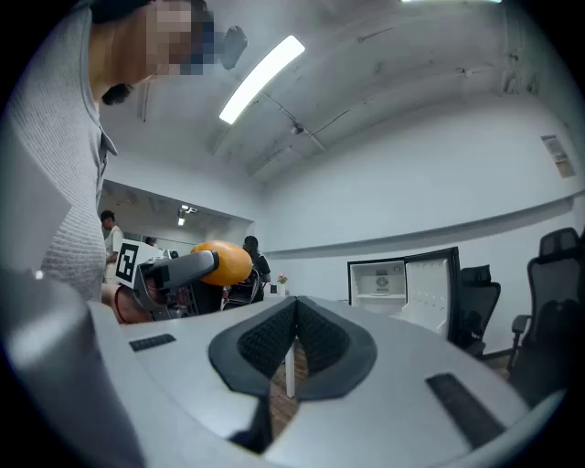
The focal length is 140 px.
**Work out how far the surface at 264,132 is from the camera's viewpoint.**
2057 mm or so.

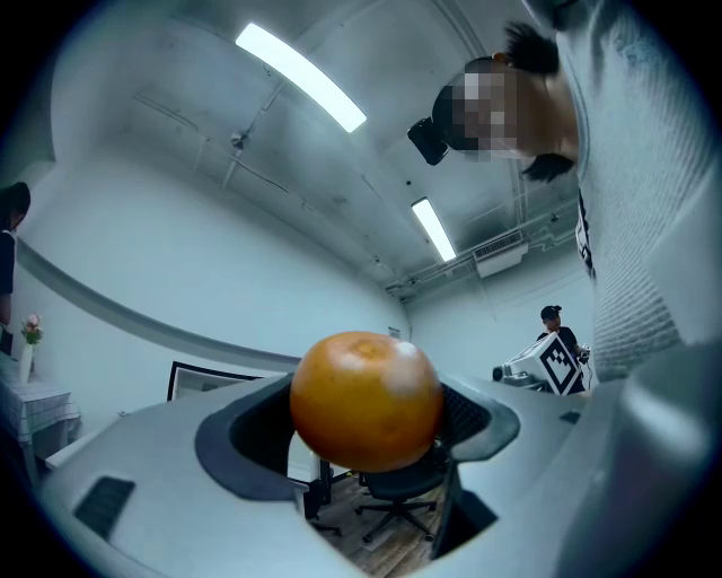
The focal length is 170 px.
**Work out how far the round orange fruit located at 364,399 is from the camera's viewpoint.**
67 mm or so.

